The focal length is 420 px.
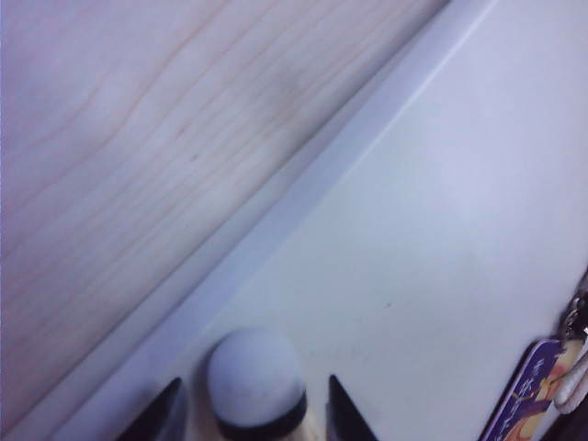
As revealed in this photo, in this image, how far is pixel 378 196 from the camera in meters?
0.137

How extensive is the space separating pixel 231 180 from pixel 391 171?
0.067m

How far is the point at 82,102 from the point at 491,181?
0.498 feet

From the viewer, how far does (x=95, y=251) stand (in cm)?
15.2

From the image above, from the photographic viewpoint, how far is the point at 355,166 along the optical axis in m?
0.128

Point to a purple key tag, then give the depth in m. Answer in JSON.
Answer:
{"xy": [528, 390], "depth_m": 0.255}

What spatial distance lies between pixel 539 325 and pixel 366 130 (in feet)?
0.612

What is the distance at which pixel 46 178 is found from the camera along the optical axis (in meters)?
0.136

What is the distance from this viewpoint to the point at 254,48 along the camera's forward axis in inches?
6.15

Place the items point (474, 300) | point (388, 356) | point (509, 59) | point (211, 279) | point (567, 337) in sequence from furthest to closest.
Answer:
point (567, 337) > point (474, 300) > point (388, 356) > point (509, 59) > point (211, 279)

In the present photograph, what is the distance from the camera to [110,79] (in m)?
0.135

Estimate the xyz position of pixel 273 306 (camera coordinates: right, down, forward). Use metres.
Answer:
(-0.008, 0.027, 0.129)

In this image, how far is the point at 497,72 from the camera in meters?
0.148

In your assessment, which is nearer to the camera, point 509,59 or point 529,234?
point 509,59

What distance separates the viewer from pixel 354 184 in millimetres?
130

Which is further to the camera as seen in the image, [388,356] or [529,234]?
[529,234]

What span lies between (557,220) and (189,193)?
17.7cm

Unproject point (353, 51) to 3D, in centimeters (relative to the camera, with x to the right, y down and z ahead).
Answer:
(2.3, -7.1, 17.9)
